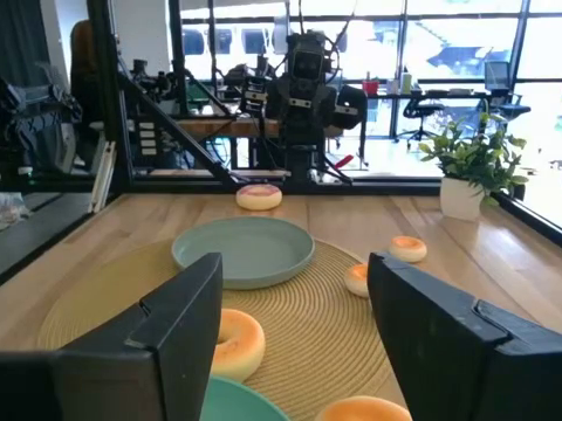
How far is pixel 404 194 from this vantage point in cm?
75.7

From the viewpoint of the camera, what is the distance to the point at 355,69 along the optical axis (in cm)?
459.7

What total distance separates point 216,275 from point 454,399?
55 millimetres

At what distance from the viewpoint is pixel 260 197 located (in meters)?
0.671

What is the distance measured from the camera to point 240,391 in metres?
0.269

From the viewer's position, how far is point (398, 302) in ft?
0.292

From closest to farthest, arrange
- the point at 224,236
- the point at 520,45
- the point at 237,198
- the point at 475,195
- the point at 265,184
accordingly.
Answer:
1. the point at 224,236
2. the point at 475,195
3. the point at 237,198
4. the point at 265,184
5. the point at 520,45

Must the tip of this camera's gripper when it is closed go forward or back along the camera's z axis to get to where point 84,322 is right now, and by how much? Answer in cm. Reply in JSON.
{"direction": "forward", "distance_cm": 26.4}

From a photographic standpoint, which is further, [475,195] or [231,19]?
[231,19]

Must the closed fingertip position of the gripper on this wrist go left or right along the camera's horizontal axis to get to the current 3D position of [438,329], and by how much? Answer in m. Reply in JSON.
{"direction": "right", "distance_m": 0.023}

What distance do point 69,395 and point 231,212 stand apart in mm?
638

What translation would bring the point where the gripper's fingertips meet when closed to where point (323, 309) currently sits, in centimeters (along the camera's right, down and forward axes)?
(3.8, 8.5, 29.1)

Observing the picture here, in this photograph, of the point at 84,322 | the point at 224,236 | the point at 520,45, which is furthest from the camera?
the point at 520,45

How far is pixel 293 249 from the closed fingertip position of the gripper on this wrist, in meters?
0.405

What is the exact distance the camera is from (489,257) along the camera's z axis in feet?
1.686

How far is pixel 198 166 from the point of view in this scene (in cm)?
84.8

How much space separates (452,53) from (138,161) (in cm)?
436.9

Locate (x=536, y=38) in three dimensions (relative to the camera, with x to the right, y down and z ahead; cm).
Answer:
(261.8, -176.9, 394.7)

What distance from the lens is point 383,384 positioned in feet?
1.006

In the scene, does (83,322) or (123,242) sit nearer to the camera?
(83,322)

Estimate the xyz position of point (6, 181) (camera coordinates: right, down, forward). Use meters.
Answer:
(-0.573, -0.060, 0.769)

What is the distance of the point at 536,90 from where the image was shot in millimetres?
4060

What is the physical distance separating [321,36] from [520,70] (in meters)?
4.437

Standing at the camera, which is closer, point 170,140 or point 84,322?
point 84,322

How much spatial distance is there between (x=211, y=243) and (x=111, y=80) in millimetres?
390

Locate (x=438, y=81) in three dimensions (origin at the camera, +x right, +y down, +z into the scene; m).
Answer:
(1.773, -1.460, 4.335)

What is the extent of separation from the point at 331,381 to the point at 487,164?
0.445 meters
